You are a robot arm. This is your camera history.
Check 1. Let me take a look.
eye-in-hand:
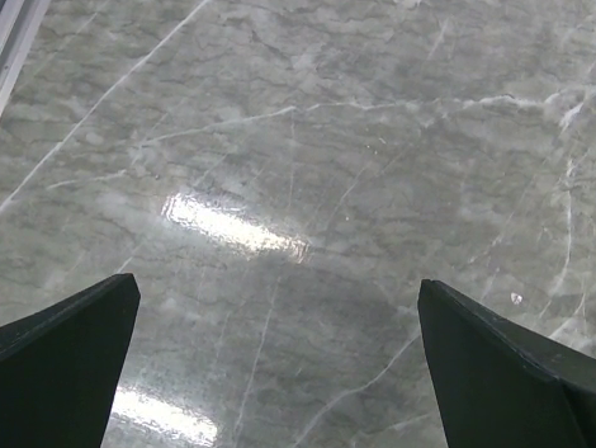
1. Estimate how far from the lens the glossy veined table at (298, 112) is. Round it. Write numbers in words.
thirty centimetres
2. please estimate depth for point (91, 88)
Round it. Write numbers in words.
twenty-nine centimetres
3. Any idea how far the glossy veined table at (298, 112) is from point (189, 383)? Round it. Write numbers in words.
seventeen centimetres
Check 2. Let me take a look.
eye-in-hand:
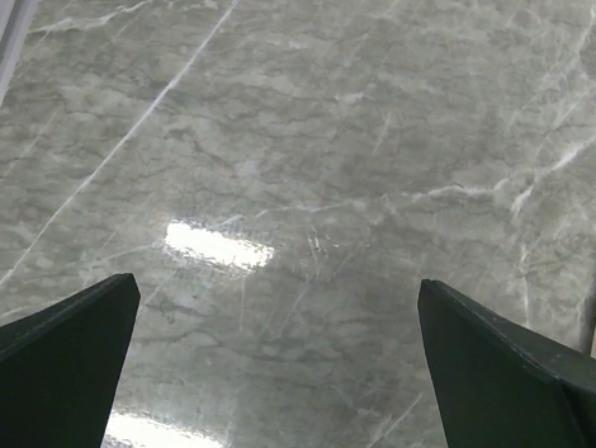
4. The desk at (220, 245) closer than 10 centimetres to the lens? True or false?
false
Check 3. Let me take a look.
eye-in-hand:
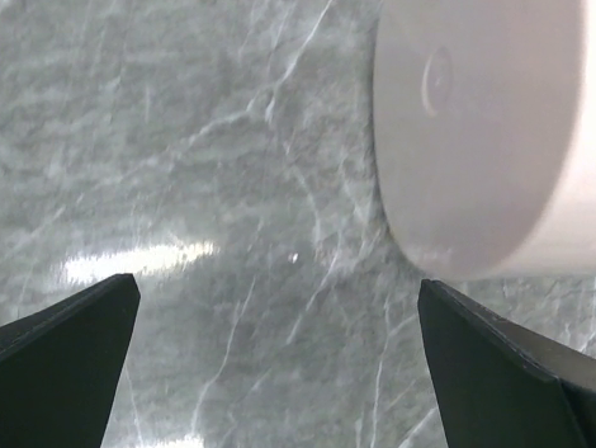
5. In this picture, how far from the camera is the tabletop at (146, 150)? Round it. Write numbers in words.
thirty-eight centimetres
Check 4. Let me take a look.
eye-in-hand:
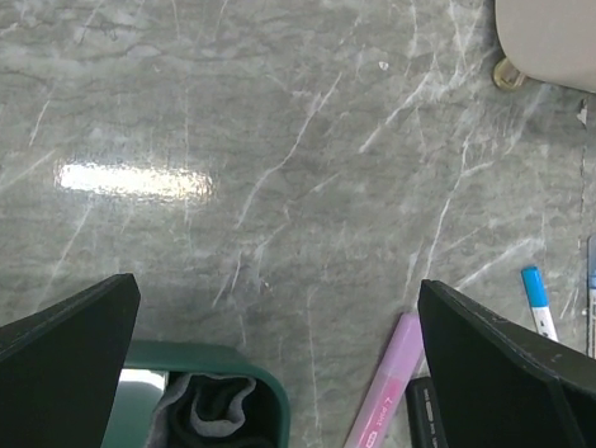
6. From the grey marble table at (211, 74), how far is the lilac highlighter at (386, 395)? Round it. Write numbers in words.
twenty-five centimetres
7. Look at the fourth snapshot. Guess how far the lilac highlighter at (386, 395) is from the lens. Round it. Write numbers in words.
thirty-four centimetres
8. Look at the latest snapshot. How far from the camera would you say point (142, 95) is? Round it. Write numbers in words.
thirty-two centimetres
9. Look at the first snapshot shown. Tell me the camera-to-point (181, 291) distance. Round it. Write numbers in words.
twenty-nine centimetres
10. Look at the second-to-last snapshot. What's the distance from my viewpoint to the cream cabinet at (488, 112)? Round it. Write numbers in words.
twenty-four centimetres
